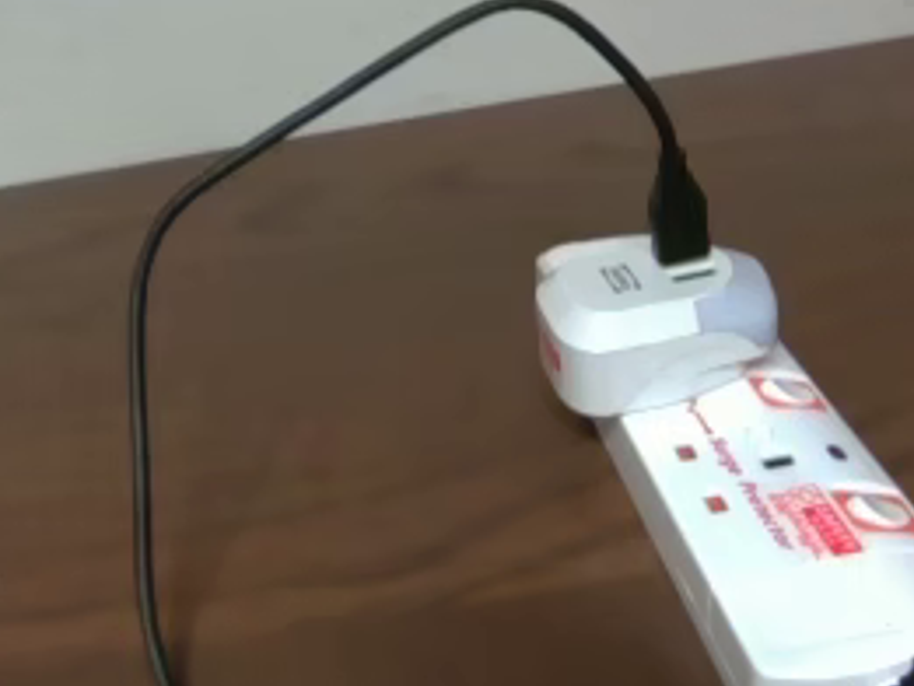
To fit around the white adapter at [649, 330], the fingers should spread 50 mm.
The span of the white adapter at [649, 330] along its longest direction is 70 mm.
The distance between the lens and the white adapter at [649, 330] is 330 mm.
